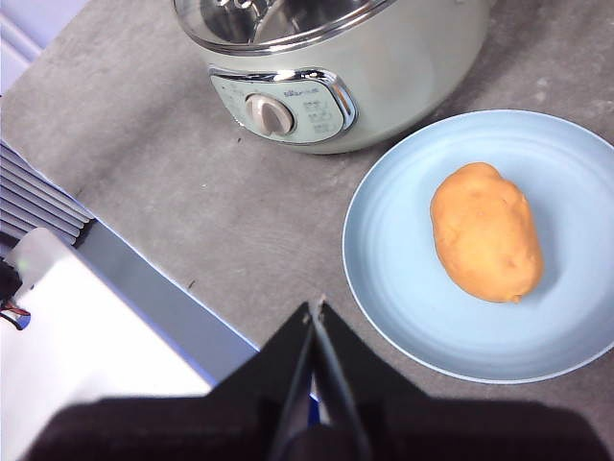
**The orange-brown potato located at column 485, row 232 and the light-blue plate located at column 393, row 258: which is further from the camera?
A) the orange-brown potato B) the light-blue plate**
B)

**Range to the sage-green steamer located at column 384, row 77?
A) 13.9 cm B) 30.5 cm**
B)

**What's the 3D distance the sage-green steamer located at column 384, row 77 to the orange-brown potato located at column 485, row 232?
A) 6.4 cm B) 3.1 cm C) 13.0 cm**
C)

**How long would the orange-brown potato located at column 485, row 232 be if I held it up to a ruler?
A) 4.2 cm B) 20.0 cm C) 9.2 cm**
C)

